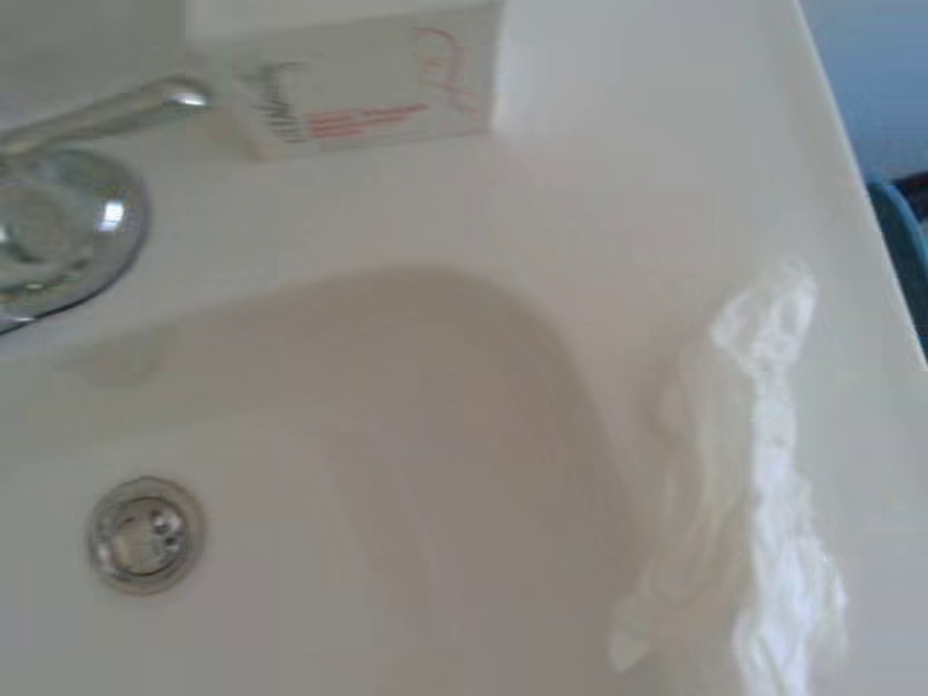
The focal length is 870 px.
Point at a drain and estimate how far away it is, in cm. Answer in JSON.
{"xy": [144, 532], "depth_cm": 39.3}
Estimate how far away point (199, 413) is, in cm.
40.0
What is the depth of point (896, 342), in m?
0.38
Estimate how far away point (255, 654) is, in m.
0.38
